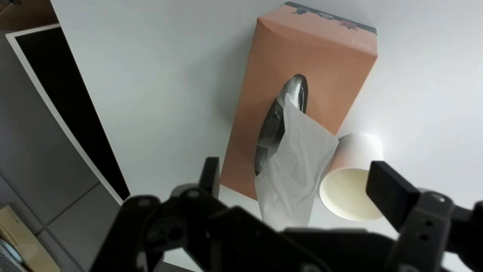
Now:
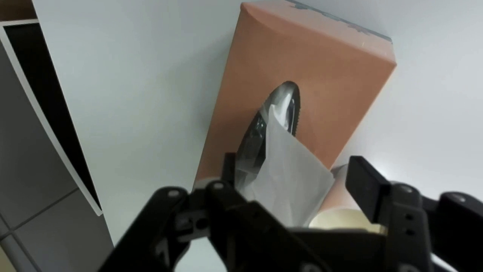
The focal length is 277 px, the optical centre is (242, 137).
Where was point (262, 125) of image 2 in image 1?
[279, 109]
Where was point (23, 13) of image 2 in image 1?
[29, 22]
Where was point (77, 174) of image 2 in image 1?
[98, 169]
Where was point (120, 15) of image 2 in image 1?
[141, 23]
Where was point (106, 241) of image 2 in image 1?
hidden
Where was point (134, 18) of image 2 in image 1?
[153, 26]
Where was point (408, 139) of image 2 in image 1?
[396, 109]
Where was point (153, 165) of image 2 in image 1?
[177, 152]
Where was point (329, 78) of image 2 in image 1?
[328, 69]
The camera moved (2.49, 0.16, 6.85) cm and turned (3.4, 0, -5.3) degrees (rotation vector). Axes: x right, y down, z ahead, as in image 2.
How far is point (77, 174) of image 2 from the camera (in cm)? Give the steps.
In image 1: (98, 169)
Lens distortion: small
With the camera's turn undone = (98, 169) rotated by (-3.4, 0, 5.3) degrees = (94, 172)
Disparity in x = 94 - 77 = 17 px
Pixels from centre = 94 - 242 = -148 px
Depth = (focal length * move right - pixels from centre * move ahead) / disparity = (277 * 2.49 - (-148) * 6.85) / 17 = (689.73 - (-1013.8)) / 17 = 1703.53 / 17 = 100.2 cm
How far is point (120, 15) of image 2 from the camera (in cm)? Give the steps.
In image 1: (141, 23)
Lens distortion: small
With the camera's turn undone = (141, 23) rotated by (-3.4, 0, 5.3) degrees = (153, 33)
Disparity in x = 153 - 120 = 33 px
Pixels from centre = 153 - 242 = -89 px
Depth = (focal length * move right - pixels from centre * move ahead) / disparity = (277 * 2.49 - (-89) * 6.85) / 33 = (689.73 - (-609.65)) / 33 = 1299.38 / 33 = 39.4 cm
